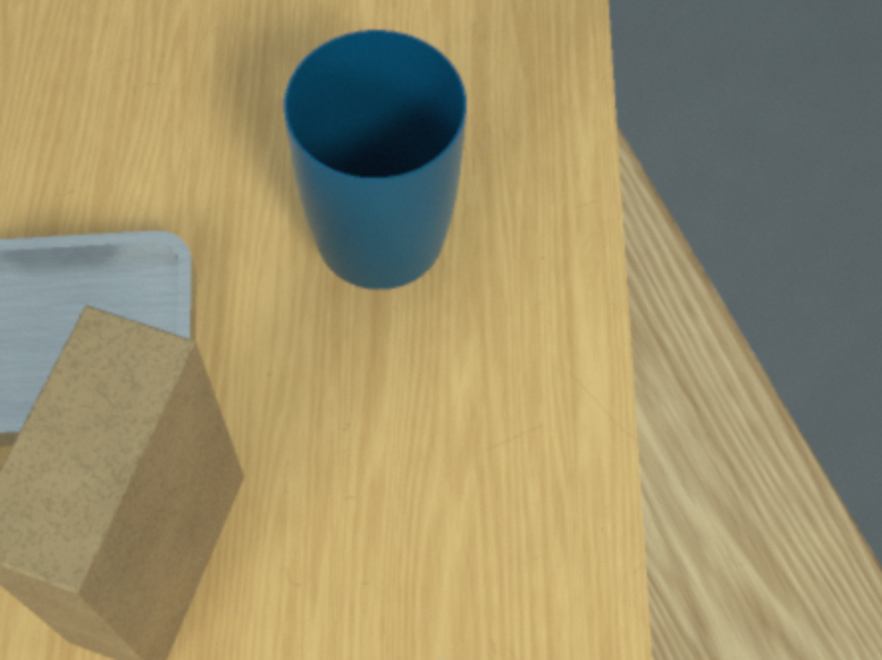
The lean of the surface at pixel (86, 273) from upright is 90°.
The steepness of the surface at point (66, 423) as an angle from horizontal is 0°.
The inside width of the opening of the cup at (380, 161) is 0.065 m.
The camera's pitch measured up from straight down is 25°.
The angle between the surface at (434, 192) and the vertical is 1°.
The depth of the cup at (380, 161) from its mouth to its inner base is 0.096 m.
